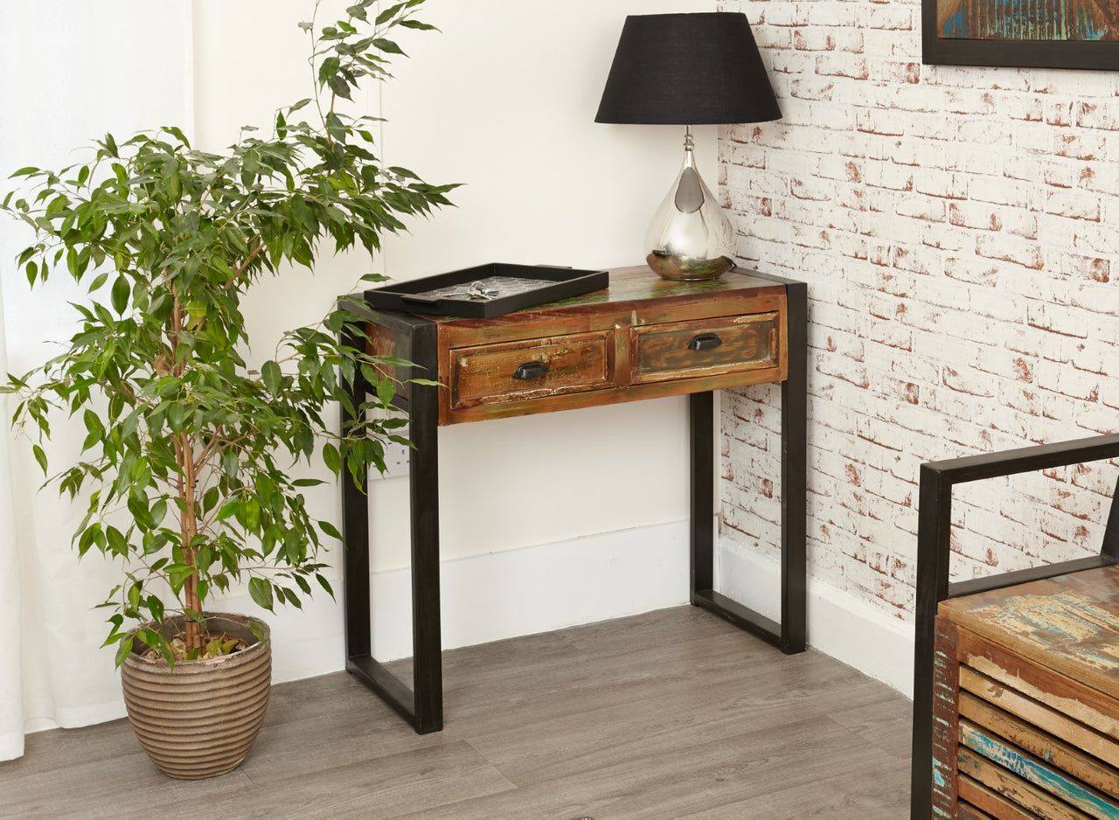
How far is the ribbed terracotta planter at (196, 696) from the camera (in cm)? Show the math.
Edges: (205, 612), (205, 778)
True size ≈ 31.2 cm
Size in pixels = 778 - 612 = 166 px
Focal length ≈ 1340 px
Distance = focal length × true size / size in pixels = 1340 × 31.2 / 166 = 251.9 cm
